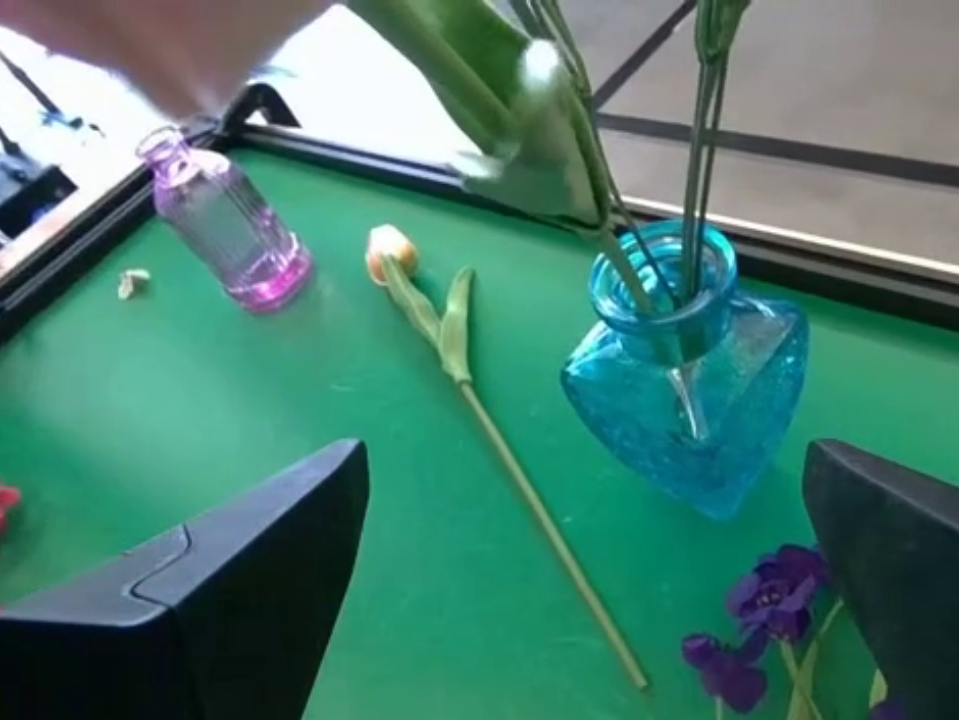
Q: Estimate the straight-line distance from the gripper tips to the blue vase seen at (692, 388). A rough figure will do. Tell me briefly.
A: Distance is 11 cm.
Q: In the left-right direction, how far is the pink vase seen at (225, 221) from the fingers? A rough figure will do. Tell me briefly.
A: Probably 22 cm to the left.
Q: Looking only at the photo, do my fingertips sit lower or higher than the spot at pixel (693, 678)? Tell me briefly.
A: The fingertips are higher in the photo.
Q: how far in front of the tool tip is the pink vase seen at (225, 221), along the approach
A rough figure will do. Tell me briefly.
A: 34 cm forward.
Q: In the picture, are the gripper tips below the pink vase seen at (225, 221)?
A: Yes.
